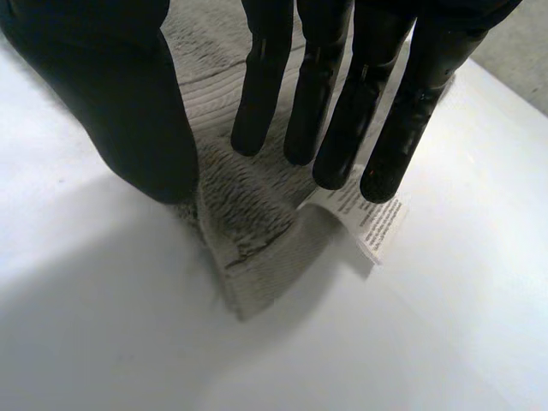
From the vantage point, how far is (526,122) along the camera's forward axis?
445 mm

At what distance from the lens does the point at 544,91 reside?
19.91 inches

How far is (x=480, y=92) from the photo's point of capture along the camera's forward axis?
45.4cm

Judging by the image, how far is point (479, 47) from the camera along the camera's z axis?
53.1cm

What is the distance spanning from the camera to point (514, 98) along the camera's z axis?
0.489 meters

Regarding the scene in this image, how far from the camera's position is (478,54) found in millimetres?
536

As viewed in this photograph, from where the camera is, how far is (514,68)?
20.31 inches
